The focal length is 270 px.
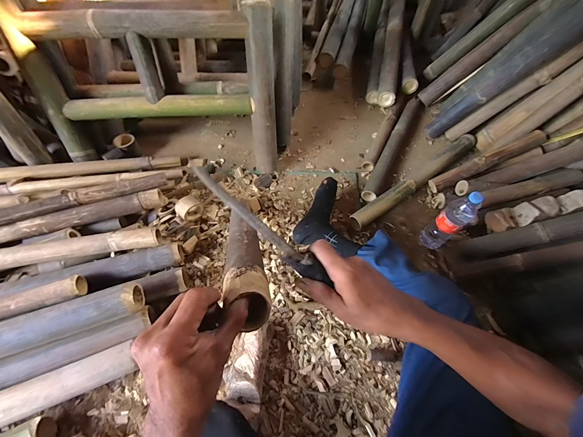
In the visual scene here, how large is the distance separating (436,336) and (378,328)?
0.217 feet

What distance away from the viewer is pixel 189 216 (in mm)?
846

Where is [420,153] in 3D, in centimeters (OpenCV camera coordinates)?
(52.5, -26.6, 110.4)

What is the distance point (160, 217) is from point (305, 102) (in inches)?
32.95

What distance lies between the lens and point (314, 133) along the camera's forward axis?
45.18 inches

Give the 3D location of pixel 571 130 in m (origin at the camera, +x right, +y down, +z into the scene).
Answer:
(0.948, -0.297, 0.919)

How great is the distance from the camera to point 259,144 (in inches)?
36.68

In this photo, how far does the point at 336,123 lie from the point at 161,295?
3.142ft

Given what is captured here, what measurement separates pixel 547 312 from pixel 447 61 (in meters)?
1.090

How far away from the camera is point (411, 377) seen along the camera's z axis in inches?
19.64

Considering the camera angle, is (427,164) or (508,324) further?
(427,164)

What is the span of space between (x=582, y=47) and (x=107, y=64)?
155.2 cm

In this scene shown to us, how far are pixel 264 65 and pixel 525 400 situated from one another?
881 millimetres

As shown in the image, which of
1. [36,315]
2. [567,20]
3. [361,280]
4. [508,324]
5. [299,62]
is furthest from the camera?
[299,62]

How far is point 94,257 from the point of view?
0.779m

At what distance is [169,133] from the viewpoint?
1122 millimetres

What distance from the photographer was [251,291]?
11.30 inches

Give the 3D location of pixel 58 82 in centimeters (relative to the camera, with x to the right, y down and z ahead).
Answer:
(-68.5, -40.0, 79.7)

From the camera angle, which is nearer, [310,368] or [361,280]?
[361,280]

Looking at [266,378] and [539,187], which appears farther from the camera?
[539,187]

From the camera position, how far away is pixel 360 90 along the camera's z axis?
1.341 m

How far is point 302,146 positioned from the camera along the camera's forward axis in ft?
3.607

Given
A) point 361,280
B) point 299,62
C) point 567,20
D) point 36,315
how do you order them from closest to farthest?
point 361,280, point 36,315, point 567,20, point 299,62
